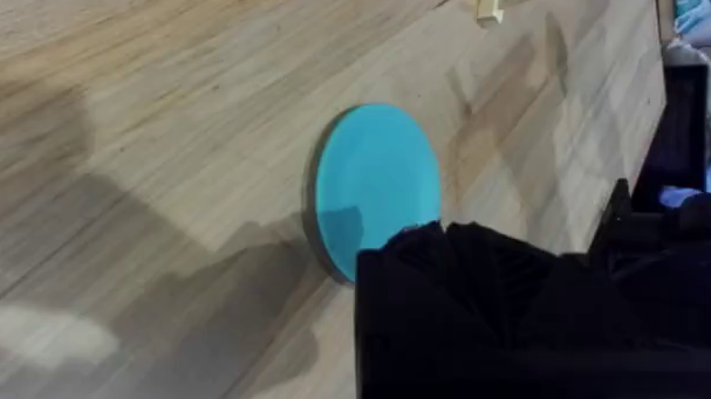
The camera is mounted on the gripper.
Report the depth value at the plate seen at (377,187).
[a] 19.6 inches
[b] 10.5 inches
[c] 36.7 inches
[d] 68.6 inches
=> [b]
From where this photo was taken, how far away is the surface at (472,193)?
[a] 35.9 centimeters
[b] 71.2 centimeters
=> [a]
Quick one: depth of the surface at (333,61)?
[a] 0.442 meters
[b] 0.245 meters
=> [b]
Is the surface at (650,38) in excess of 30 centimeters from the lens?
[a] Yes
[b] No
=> [a]
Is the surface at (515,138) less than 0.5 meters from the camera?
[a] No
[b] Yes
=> [b]
